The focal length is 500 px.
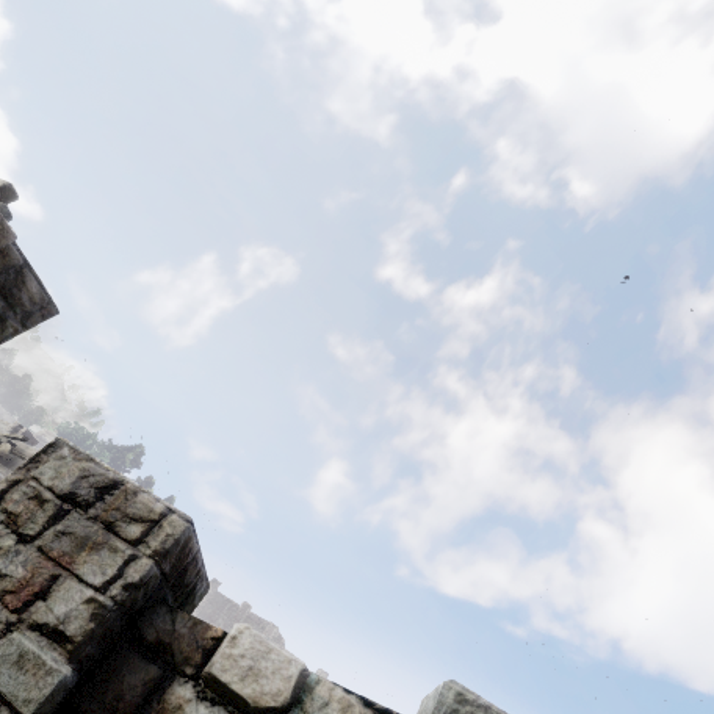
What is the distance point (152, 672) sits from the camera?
3.13m

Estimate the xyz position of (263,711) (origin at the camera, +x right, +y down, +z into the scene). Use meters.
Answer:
(-0.58, 2.24, 2.97)

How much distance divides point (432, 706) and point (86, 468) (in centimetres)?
296

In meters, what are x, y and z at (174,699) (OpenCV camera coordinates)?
(-1.14, 2.17, 3.03)

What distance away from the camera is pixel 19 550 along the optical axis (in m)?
3.25

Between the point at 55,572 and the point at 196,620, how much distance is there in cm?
93

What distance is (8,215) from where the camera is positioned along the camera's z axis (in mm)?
6993

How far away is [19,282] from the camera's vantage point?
5.28 m

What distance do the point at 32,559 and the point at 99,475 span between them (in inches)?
26.4

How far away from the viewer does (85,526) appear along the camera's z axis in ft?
11.2

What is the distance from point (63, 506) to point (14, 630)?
2.64 feet

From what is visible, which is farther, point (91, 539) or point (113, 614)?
point (91, 539)

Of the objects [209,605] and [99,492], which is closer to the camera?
[99,492]

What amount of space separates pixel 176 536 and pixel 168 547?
0.28ft

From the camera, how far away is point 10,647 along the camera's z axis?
9.27 feet

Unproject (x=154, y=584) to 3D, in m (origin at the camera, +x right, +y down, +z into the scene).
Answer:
(-1.36, 1.56, 3.35)

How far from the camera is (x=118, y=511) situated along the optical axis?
3.50 meters

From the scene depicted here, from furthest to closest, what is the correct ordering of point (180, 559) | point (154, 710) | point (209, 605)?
point (209, 605)
point (180, 559)
point (154, 710)

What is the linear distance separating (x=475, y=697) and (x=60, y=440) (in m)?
3.51

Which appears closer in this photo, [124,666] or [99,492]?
[124,666]

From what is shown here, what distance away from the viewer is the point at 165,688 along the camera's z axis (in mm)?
3071

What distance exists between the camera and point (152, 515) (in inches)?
138

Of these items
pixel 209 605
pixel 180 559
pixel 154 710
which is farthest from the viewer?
pixel 209 605
